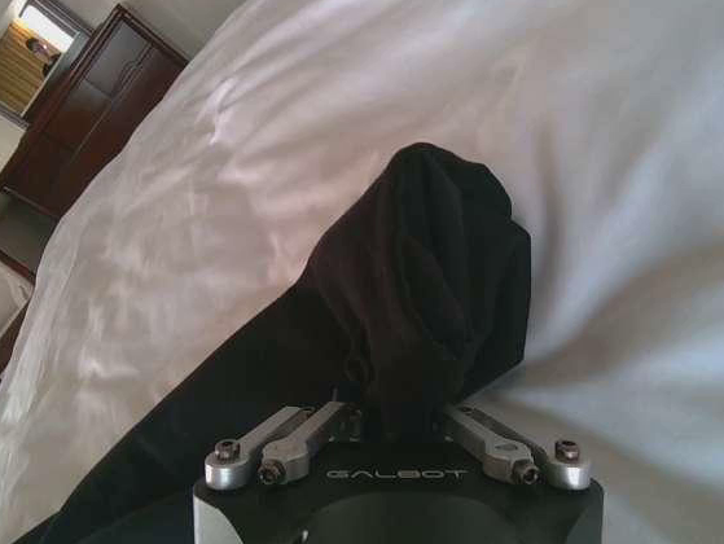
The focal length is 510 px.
camera depth of the surface at (715, 73):
0.20 metres
the surface at (124, 93) observed depth:
2.63 metres
more distant: the surface at (154, 110) or the surface at (20, 126):
the surface at (20, 126)
the surface at (44, 139) distance from viewpoint:
2.61 metres
nearest to cam (the surface at (554, 362)|the surface at (200, 197)):
the surface at (554, 362)
